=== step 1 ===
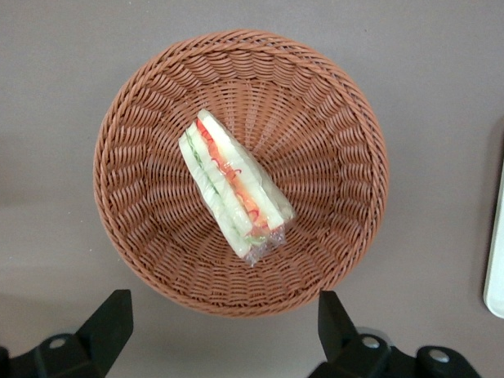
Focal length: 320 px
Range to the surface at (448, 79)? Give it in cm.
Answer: Approximately 33.9 cm.
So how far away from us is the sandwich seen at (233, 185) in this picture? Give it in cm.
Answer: Approximately 26.7 cm.
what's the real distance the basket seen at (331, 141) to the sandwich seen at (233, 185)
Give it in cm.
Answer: Approximately 13.5 cm.
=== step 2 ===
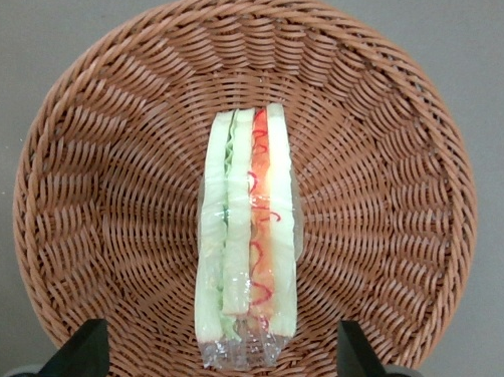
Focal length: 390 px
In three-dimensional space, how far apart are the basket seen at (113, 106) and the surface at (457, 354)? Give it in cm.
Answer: Approximately 32.8 cm.
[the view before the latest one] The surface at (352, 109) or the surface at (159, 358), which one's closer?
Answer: The surface at (352, 109).
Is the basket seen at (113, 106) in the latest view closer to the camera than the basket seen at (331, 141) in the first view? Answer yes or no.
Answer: Yes.
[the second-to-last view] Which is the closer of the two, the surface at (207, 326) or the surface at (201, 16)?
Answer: The surface at (201, 16).
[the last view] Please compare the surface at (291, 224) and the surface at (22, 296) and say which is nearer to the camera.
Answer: The surface at (291, 224).
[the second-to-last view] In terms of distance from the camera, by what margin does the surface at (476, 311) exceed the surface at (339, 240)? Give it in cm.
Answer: Approximately 6.4 cm.
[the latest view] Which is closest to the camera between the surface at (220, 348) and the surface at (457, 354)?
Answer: The surface at (220, 348).
